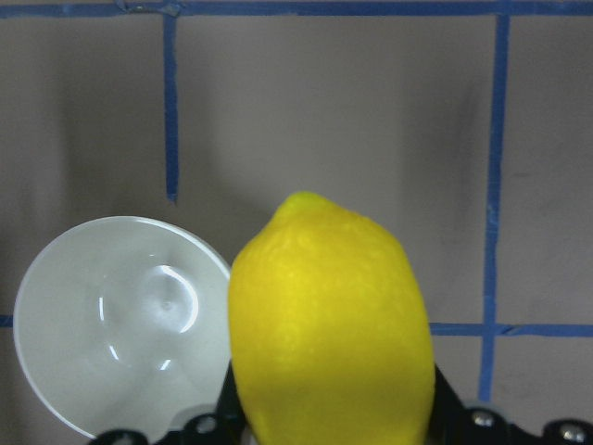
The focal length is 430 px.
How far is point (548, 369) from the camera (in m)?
0.34
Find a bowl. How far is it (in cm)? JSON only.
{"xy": [120, 322], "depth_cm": 34.0}
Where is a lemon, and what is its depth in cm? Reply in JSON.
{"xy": [332, 348], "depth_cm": 13.4}
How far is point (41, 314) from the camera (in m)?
0.29
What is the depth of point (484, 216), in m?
0.33
